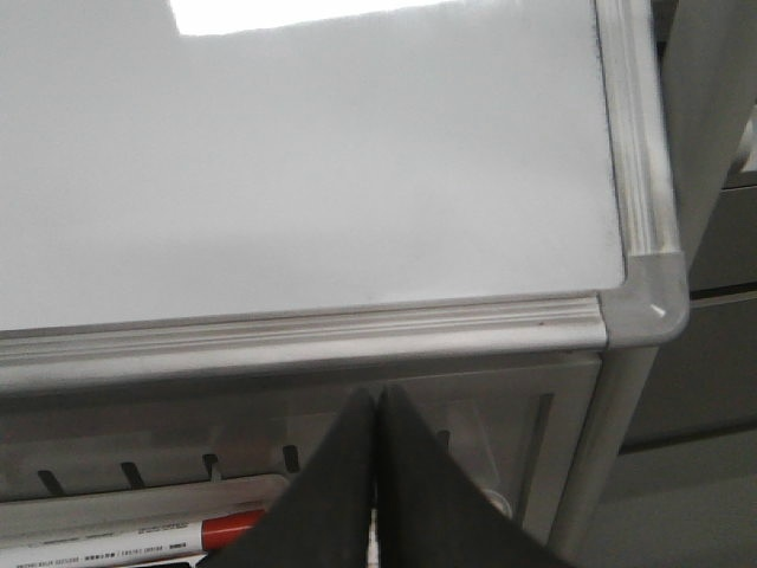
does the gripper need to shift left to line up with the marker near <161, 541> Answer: yes
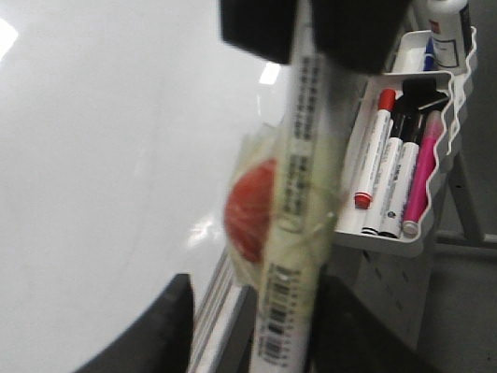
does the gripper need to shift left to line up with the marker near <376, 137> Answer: no
